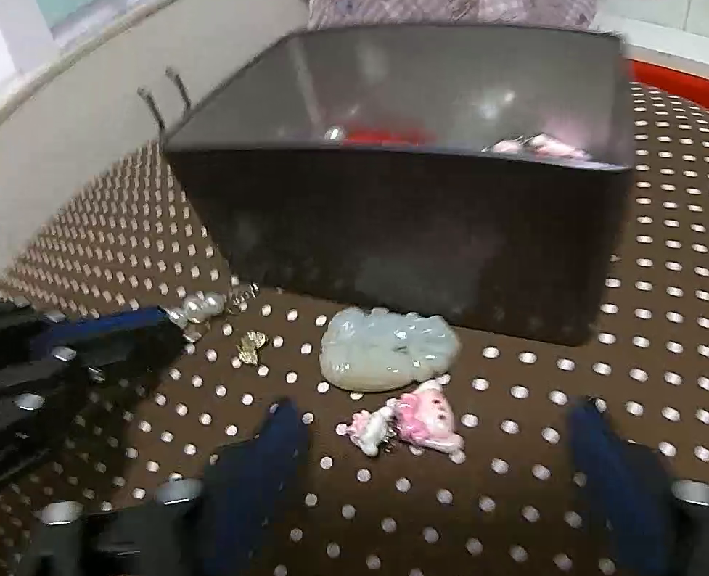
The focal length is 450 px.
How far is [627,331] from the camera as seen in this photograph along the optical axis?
124 mm

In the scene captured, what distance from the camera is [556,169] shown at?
0.083 metres

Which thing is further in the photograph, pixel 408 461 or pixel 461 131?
pixel 461 131

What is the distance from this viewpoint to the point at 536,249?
10.3cm

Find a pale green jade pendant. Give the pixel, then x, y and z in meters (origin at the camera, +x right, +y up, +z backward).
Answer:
(390, 349), at (0.011, -0.019, -0.135)

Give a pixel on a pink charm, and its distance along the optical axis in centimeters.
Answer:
(422, 421), 11.8 centimeters

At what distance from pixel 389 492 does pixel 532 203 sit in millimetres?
84

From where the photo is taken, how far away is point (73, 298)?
207 mm

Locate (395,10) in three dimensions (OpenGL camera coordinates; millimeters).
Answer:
(63, 591, -825)

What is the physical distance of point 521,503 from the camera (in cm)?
10.3

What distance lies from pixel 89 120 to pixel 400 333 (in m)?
0.731

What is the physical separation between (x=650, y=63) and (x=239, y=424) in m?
1.294

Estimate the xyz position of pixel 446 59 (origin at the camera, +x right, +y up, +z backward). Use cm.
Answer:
(3.4, 9.2, -16.2)

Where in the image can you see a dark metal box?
[400, 229]

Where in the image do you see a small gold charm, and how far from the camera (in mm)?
[252, 345], 155 mm

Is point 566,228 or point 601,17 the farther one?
point 601,17

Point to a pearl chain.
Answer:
(201, 309)

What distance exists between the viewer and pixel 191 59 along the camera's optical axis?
2.409 ft

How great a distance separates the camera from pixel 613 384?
0.116m

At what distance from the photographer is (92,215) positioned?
0.257m

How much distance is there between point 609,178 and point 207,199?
0.119m

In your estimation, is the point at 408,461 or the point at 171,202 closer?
the point at 408,461
